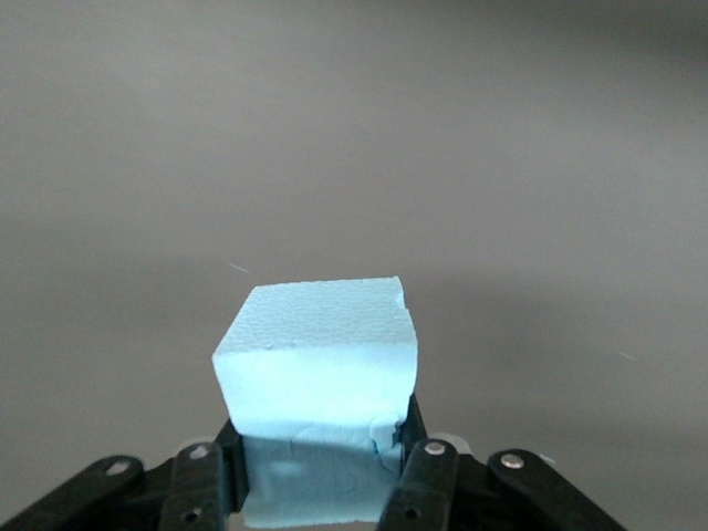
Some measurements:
Input: Who is nearer to the camera, the spot at pixel x=646, y=116 or the spot at pixel x=592, y=507?
Output: The spot at pixel x=592, y=507
Input: Which sits closer to the camera, the spot at pixel x=367, y=345 or the spot at pixel x=606, y=179, in this frame?
Output: The spot at pixel x=367, y=345
Input: Checking: how far is the spot at pixel x=418, y=34 from my camera right now?
Output: 15.2 inches
Input: How far are the spot at pixel x=310, y=65 and the spot at pixel x=606, y=179 from each other?
Output: 12.0 inches
